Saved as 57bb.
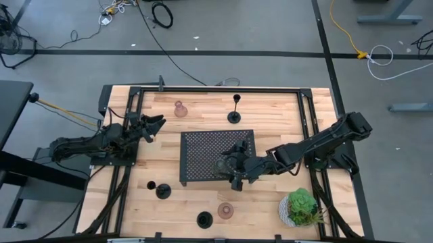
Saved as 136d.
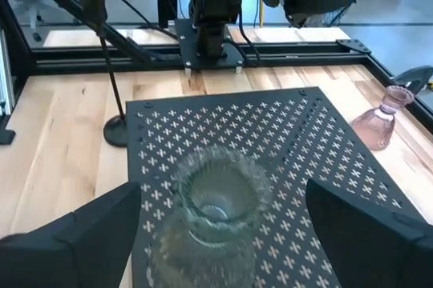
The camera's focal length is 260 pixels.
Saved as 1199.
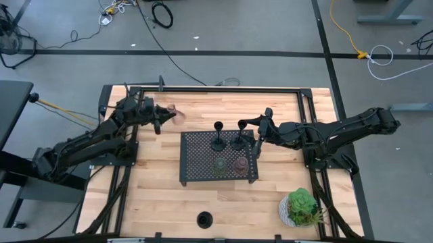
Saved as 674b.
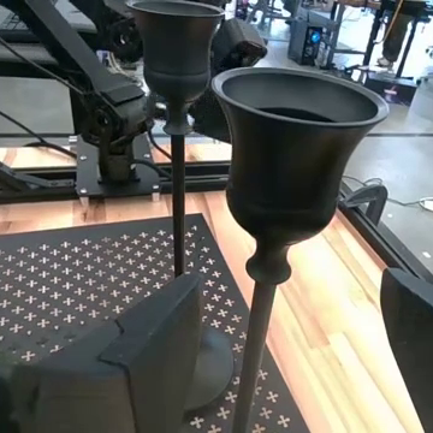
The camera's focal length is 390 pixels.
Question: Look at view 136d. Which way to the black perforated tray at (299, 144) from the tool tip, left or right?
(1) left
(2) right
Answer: (2)

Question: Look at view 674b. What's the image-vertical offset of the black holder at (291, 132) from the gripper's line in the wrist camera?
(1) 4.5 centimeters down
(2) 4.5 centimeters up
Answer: (2)

